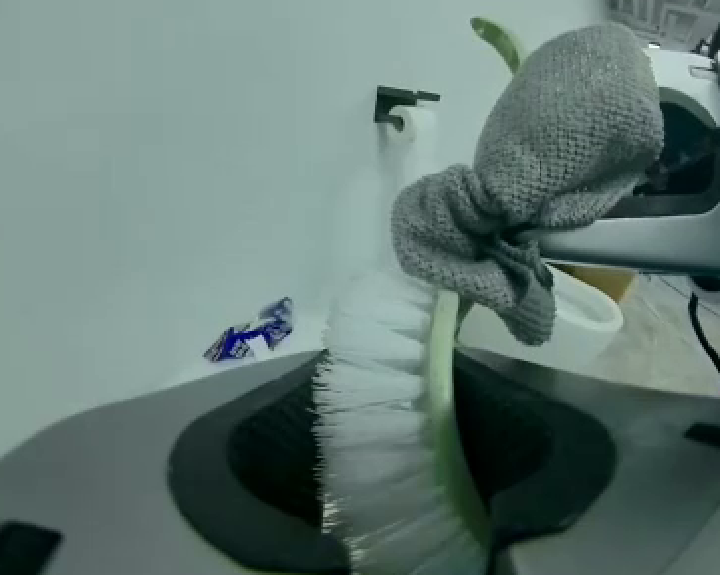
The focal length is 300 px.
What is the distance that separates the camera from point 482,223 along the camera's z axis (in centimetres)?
7.5

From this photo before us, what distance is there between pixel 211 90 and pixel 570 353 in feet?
4.868

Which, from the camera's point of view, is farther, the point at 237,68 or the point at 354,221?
the point at 354,221

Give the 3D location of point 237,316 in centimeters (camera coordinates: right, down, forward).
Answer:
(-32.4, 8.4, 78.9)

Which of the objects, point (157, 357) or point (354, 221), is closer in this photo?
point (157, 357)

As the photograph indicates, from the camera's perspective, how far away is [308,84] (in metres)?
0.549

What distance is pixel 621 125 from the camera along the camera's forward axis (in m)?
0.052

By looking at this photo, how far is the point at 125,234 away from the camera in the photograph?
0.492 meters

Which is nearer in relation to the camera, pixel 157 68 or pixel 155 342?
pixel 157 68

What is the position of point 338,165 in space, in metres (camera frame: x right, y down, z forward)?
(-0.061, -0.314, 0.732)

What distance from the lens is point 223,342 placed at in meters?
0.555

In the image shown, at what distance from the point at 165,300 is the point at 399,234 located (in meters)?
0.697

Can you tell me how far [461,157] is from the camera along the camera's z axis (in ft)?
3.656

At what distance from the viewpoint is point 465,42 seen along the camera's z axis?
0.764m

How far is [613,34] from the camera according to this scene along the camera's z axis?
4.6 centimetres

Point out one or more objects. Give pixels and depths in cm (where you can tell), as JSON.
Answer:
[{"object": "grey cloth", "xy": [552, 163], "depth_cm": 6.2}, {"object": "toilet brush", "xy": [391, 445]}]

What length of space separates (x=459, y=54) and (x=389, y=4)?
38.0 cm

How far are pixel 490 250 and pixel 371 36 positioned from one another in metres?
0.765
